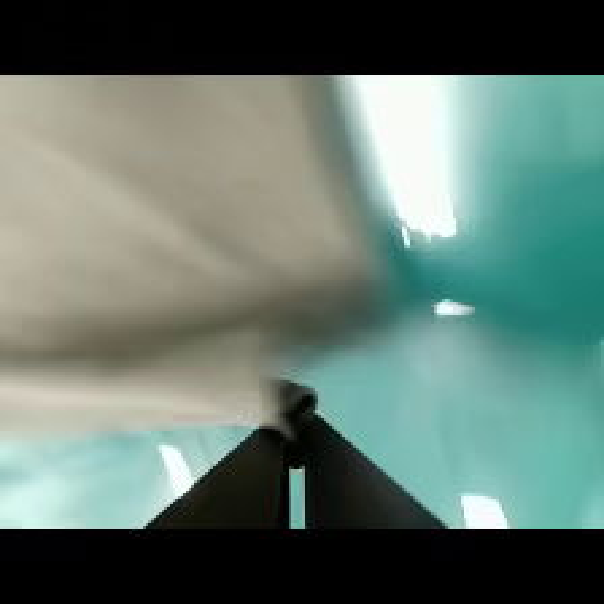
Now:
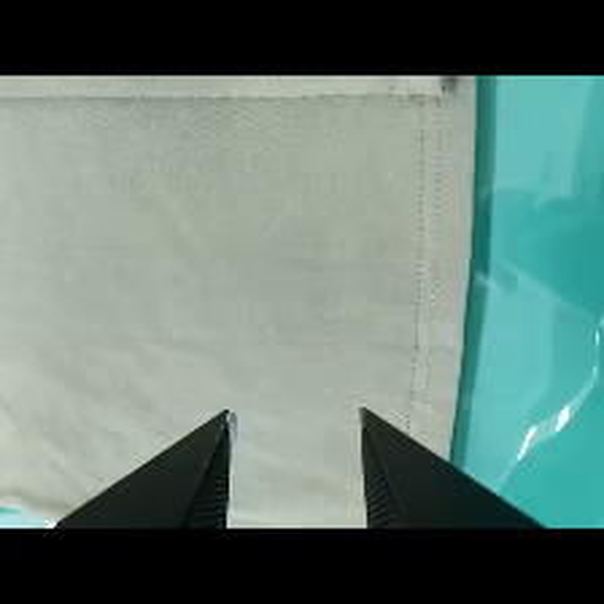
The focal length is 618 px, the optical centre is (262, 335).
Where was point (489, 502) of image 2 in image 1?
on the gripper
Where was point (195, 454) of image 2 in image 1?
on the gripper
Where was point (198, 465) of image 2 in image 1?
on the gripper
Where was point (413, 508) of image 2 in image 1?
on the gripper
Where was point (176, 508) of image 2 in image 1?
on the gripper
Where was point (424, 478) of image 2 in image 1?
on the gripper
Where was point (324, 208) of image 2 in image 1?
out of view
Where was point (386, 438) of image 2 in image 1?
on the gripper
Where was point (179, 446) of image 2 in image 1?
on the gripper
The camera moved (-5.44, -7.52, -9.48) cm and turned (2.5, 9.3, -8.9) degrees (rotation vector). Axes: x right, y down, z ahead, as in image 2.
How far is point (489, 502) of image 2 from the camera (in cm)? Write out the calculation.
Match in image 1: it moves with the camera, so can't triangulate
Estimated depth: about 11.0 cm
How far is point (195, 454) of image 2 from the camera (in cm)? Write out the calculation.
Match in image 1: it moves with the camera, so can't triangulate
Estimated depth: about 13.6 cm
